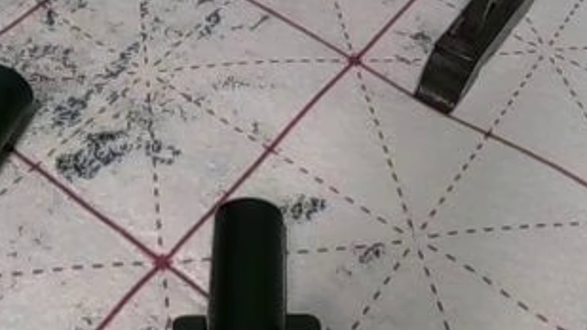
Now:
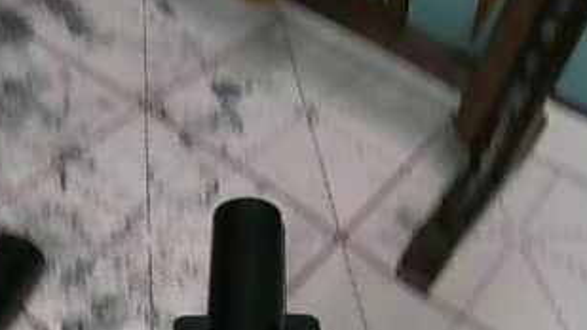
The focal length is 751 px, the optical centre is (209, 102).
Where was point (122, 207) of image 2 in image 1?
[116, 42]
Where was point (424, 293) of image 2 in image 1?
[446, 110]
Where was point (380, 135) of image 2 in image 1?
out of view
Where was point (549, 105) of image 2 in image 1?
out of view
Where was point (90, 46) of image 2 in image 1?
out of view
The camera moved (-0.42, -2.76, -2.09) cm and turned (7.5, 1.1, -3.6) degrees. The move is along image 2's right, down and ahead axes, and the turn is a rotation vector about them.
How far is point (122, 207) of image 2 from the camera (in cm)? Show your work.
In image 1: (116, 42)
Lens distortion: small
Without the rotation = (116, 42) rotated by (-7.5, -1.1, 3.6) degrees = (102, 134)
Parallax in y = 134 - 207 = -73 px
Pixels from centre = 134 - 102 = 32 px
Depth = (focal length × move down - pixels from centre × move ahead) / parallax = (751 × (-2.76) - 32 × (-2.09)) / (-73) = (-2072.76 - (-66.88)) / (-73) = -2005.88 / (-73) = 27.5 cm
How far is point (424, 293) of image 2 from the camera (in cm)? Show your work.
In image 1: (446, 110)
Lens distortion: small
Without the rotation = (446, 110) rotated by (-7.5, -1.1, 3.6) degrees = (429, 223)
Parallax in y = 223 - 293 = -70 px
Pixels from centre = 223 - 102 = 121 px
Depth = (focal length × move down - pixels from centre × move ahead) / parallax = (751 × (-2.76) - 121 × (-2.09)) / (-70) = (-2072.76 - (-252.89)) / (-70) = -1819.87 / (-70) = 26.0 cm
